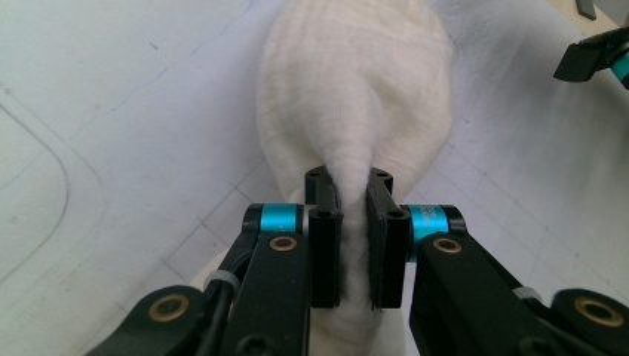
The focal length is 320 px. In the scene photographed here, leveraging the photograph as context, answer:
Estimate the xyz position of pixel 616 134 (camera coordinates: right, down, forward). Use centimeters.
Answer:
(22.2, -3.2, 23.6)

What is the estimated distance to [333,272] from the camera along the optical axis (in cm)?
7.8

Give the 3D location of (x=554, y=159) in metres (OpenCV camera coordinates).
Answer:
(0.154, -0.012, 0.206)

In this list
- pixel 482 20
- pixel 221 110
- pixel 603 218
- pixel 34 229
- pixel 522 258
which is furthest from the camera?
pixel 482 20

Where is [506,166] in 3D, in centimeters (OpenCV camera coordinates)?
(11.4, -0.7, 19.1)

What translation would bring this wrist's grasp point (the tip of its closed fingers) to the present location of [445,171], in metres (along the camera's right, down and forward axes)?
(0.062, -0.011, 0.062)

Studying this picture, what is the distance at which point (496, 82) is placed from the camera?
213 mm

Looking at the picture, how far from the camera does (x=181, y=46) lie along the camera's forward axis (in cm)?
15.0

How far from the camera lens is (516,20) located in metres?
0.244

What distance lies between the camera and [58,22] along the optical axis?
0.136m

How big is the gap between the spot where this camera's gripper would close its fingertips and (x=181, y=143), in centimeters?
7.3

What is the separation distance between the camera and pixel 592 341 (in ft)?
0.159

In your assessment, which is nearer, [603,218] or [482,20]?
[603,218]

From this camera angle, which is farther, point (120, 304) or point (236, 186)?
point (236, 186)

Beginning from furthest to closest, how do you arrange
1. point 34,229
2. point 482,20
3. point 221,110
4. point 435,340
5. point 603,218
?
point 482,20 > point 603,218 > point 221,110 > point 34,229 > point 435,340

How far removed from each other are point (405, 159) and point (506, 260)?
11.6cm

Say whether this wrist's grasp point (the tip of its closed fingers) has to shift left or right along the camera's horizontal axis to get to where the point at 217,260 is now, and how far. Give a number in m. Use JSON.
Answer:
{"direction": "left", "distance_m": 0.047}

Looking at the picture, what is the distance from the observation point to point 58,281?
0.108 metres

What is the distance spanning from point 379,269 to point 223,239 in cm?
7.3

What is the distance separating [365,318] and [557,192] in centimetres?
18.1

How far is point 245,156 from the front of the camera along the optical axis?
0.467 ft

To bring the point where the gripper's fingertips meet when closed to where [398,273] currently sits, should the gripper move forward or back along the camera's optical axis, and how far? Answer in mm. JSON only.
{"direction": "back", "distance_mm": 37}

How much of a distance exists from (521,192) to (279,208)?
0.169 meters

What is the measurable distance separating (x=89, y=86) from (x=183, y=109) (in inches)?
1.45

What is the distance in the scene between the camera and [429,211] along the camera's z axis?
0.250 ft

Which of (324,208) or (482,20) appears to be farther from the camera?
(482,20)

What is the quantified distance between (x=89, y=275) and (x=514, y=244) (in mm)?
197
